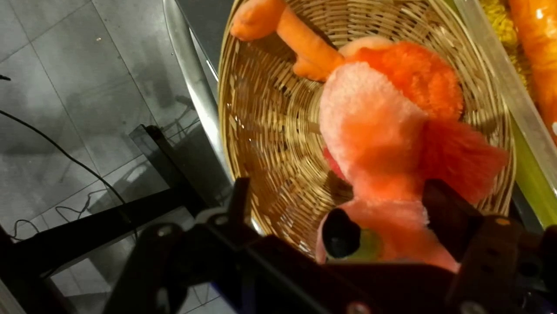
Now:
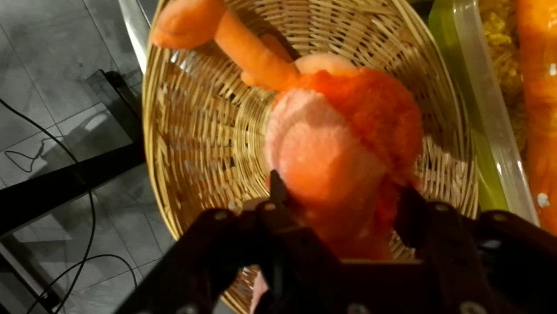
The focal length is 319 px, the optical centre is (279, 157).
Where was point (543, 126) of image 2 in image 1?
[543, 64]
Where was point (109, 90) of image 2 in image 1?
[150, 142]
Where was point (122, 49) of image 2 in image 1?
[160, 105]
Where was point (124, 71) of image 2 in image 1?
[162, 124]
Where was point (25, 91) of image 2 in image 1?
[76, 150]
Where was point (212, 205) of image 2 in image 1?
[271, 180]
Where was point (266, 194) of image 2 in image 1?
[317, 175]
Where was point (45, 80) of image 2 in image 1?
[93, 139]
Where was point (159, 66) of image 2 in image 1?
[232, 55]
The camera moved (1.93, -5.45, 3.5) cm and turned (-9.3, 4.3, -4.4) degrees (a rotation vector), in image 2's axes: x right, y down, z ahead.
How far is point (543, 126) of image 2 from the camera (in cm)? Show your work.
Same point in image 1: (543, 64)
Lens distortion: small
Without the rotation = (543, 64) rotated by (9.3, -4.3, 4.4) degrees = (526, 32)
Shift in y = 32 - 126 = -94 px
Pixels from centre = 32 - 157 = -125 px
Depth = (focal length * move down - pixels from centre * move ahead) / shift = (319 * (-5.45) - (-125) * 3.5) / (-94) = (-1738.55 - (-437.5)) / (-94) = -1301.05 / (-94) = 13.8 cm
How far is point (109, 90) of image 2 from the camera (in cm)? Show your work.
Same point in image 1: (150, 142)
Lens distortion: small
Without the rotation = (150, 142) rotated by (9.3, -4.3, 4.4) degrees = (121, 76)
Shift in y = 76 - 90 = -14 px
Pixels from centre = 76 - 157 = -81 px
Depth = (focal length * move down - pixels from centre * move ahead) / shift = (319 * (-5.45) - (-81) * 3.5) / (-14) = (-1738.55 - (-283.5)) / (-14) = -1455.05 / (-14) = 103.9 cm
